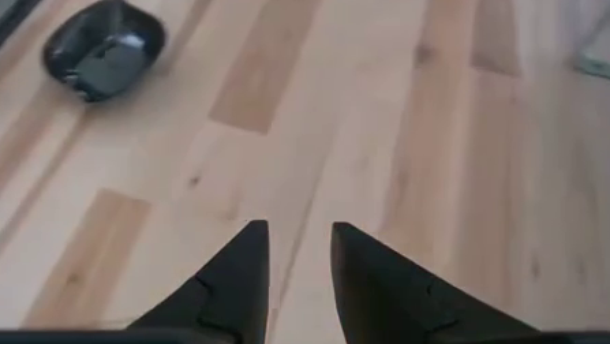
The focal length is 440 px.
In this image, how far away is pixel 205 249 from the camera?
0.26m

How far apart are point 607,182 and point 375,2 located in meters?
0.23

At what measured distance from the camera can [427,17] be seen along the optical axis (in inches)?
15.48

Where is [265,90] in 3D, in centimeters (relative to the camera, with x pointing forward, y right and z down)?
(33.4, -3.1, -6.1)

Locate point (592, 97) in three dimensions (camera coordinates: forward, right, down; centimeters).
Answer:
(35.9, 21.7, -5.7)

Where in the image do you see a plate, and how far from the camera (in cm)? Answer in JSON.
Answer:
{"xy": [103, 48], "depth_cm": 31.5}

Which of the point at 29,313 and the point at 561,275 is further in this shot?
the point at 561,275

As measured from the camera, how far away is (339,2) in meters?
0.40

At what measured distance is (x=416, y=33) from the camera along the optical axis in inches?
14.98

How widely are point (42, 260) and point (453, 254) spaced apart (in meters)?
0.25

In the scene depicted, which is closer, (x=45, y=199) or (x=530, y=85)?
(x=45, y=199)

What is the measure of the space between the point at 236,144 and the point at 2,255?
0.528 feet

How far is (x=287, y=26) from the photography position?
0.37 meters

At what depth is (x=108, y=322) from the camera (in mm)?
236

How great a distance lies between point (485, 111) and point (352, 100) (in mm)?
98

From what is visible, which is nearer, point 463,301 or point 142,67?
point 463,301

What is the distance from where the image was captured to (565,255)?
0.29 meters

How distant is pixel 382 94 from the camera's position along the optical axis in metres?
0.34
